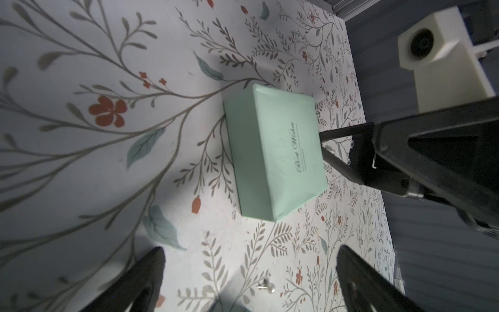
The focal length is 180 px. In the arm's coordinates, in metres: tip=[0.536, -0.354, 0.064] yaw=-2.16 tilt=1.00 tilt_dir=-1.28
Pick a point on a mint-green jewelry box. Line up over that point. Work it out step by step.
Mint-green jewelry box: at (275, 156)
Going straight down, the gripper lands at: (211, 243)
Gap right in the image ~ 0.025 m
Gap up in the image ~ 0.055 m
Image right, in the arm's axes = (cos(yaw), sin(yaw)) = (cos(-2.16), sin(-2.16)) = (-0.556, -0.831)
Image up, in the arm's axes = (-sin(yaw), cos(yaw)) = (0.831, -0.556)
Move = gap right * image right + gap up * image up = 0.025 * (-0.556, -0.831) + 0.055 * (0.831, -0.556) = (0.032, -0.051) m
Target = tip + move = (0.536, -0.354) + (0.032, -0.051) = (0.568, -0.405) m
Distance to move = sqrt(0.032**2 + (-0.051)**2) = 0.060 m
Lined up before moving (within 0.02 m)? 0.060 >= 0.02, so no
